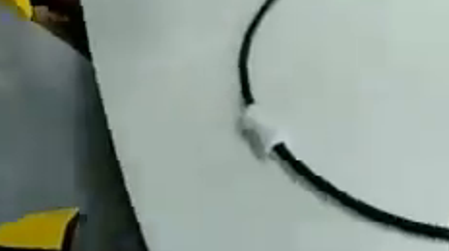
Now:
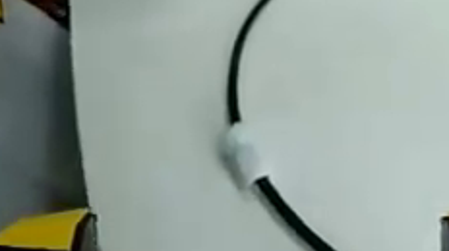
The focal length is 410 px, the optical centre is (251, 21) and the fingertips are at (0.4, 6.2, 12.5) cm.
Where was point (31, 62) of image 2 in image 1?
[55, 89]
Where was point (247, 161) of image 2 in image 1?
[264, 133]
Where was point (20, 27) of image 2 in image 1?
[42, 58]
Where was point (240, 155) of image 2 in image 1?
[258, 129]
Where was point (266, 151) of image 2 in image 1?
[279, 124]
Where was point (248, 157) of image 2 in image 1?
[265, 130]
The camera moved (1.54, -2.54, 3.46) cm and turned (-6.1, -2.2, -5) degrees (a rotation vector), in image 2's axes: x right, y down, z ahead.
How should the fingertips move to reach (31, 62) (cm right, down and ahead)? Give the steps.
Same point in image 1: (55, 89)
Lens distortion: too large to triangulate
Depth by eye ≈ 28.7 cm
Right of the camera ≈ -17.2 cm
Down from the camera ≈ 3.2 cm
Offset = (right, down, depth) − fingertips = (-17.2, 3.2, 28.7) − (0.4, 6.2, 12.5) = (-17.6, -3.0, 16.2) cm
Is that point where the fingertips would close? no
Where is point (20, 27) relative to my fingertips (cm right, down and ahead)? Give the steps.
Same point in image 1: (42, 58)
Lens distortion: too large to triangulate
Depth by eye ≈ 29.6 cm
Right of the camera ≈ -18.8 cm
Down from the camera ≈ 0.5 cm
Offset = (right, down, depth) − fingertips = (-18.8, 0.5, 29.6) − (0.4, 6.2, 12.5) = (-19.2, -5.7, 17.1) cm
Is that point where the fingertips would close? no
